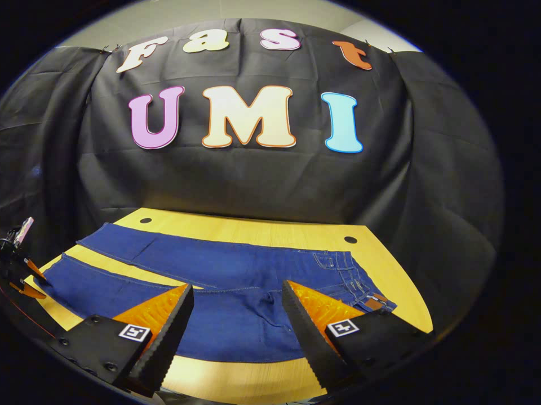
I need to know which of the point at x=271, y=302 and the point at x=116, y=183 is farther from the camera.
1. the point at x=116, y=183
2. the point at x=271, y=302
1. the point at x=116, y=183
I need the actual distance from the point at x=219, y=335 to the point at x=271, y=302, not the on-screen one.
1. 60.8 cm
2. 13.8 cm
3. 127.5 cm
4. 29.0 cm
2. 13.8 cm
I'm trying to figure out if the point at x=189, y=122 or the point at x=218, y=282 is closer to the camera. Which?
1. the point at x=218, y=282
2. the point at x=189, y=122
1. the point at x=218, y=282
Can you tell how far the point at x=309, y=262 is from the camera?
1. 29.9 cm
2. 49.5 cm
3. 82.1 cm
2. 49.5 cm
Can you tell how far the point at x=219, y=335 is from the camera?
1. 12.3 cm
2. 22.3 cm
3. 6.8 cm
2. 22.3 cm
